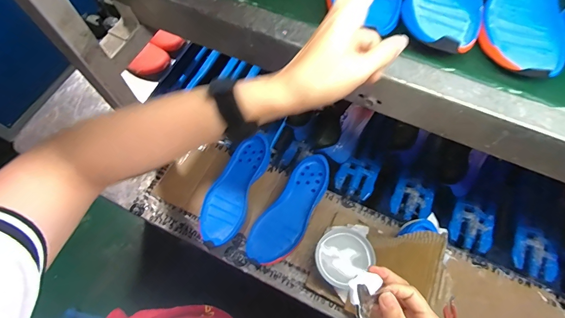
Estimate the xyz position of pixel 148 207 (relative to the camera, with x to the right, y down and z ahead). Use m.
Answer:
(-0.306, 0.112, 0.722)

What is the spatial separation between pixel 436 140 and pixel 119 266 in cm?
140.3

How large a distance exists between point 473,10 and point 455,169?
0.411 metres

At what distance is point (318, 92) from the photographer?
270 millimetres

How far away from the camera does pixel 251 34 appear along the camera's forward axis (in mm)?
436

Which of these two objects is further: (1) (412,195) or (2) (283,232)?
(1) (412,195)

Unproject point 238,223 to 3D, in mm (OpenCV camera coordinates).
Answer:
(-95, 140, 682)

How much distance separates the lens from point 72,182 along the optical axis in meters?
0.276

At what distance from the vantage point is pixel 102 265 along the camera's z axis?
142.1cm

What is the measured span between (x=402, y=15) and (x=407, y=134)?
0.386 metres

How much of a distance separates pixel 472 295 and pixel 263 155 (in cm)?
51.8

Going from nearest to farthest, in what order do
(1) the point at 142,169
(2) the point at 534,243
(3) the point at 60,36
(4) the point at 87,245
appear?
(1) the point at 142,169 → (3) the point at 60,36 → (2) the point at 534,243 → (4) the point at 87,245

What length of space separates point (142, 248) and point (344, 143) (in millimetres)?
1137

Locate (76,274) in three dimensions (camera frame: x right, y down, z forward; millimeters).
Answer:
(-915, 510, 1399)

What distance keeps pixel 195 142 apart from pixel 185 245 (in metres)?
1.263

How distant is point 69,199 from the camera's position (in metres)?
0.278

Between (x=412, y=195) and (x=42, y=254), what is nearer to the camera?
(x=42, y=254)

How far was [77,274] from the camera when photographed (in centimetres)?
140.0

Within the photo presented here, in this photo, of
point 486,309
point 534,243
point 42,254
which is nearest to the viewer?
point 42,254

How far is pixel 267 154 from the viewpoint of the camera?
2.392 ft

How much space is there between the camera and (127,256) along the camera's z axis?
143.6cm

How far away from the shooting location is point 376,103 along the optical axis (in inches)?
17.46

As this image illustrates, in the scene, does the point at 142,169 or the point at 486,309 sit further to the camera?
the point at 486,309
